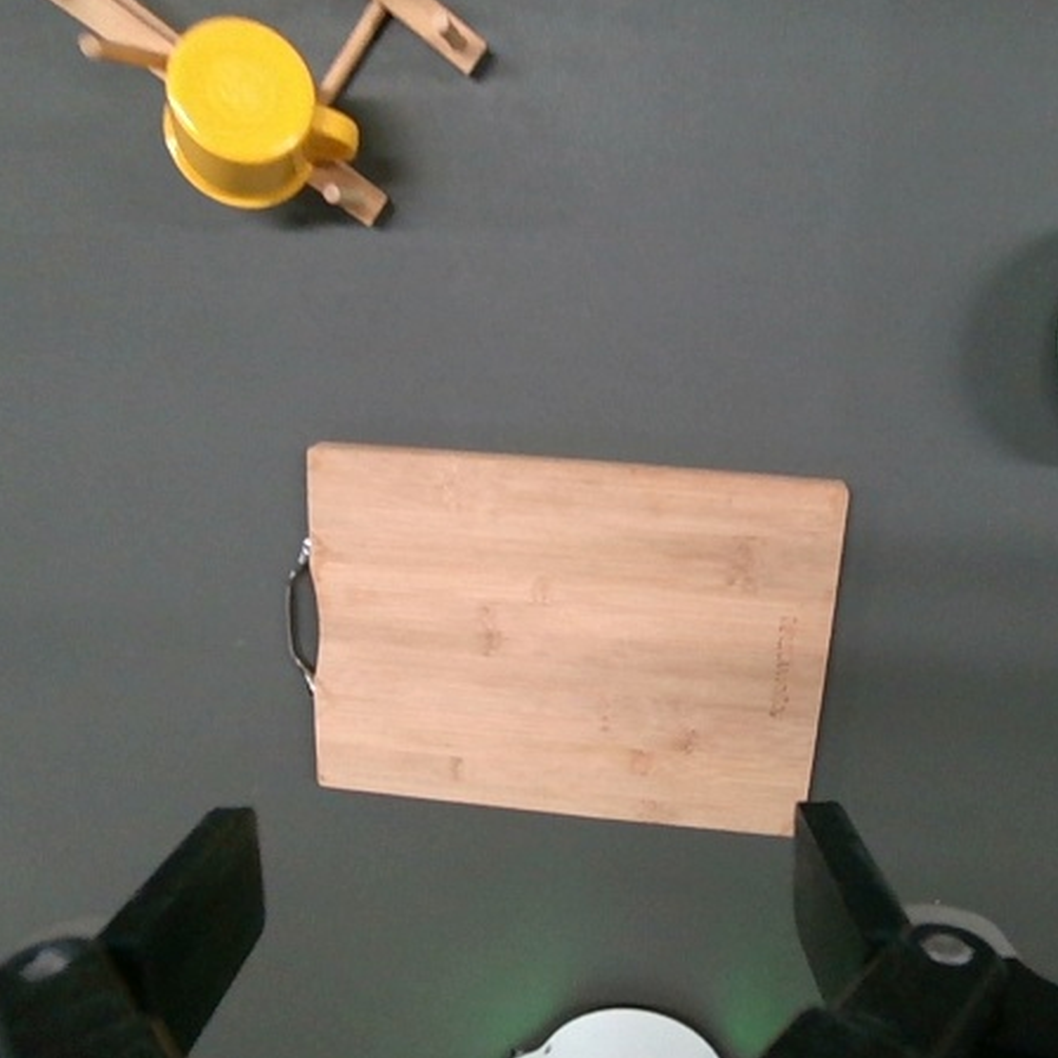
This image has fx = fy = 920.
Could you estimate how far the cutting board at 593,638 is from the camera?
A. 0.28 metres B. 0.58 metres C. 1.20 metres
B
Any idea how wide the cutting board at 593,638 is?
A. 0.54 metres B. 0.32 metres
B
